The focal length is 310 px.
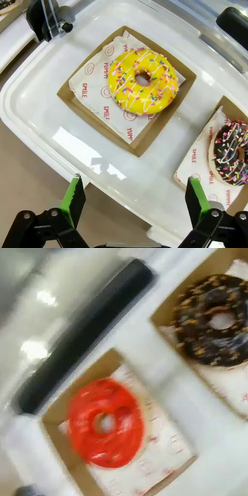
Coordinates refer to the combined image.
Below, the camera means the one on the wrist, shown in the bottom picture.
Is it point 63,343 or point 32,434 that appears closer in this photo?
point 63,343

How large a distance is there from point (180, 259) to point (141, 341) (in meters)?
0.105

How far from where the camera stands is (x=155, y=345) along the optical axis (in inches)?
13.00

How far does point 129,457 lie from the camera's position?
0.304m

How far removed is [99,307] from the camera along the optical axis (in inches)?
5.09

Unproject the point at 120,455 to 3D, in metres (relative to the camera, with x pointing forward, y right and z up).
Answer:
(0.304, -0.005, -0.083)

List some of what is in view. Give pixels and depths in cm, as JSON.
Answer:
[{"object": "red donut", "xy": [105, 423], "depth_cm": 31.8}]

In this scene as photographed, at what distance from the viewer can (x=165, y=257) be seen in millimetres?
344

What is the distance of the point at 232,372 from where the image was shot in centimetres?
28.9

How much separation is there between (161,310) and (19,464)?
0.256 metres

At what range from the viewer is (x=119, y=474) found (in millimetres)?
321

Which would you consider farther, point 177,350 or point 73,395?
point 73,395

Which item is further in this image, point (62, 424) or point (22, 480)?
point (22, 480)

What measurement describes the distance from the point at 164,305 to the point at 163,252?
0.088m

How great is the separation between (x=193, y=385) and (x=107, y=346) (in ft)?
0.364

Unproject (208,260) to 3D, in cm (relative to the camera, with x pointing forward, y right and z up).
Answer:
(28.7, 8.1, 11.2)

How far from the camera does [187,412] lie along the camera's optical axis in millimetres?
305

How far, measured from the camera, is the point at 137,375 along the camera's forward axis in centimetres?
31.4
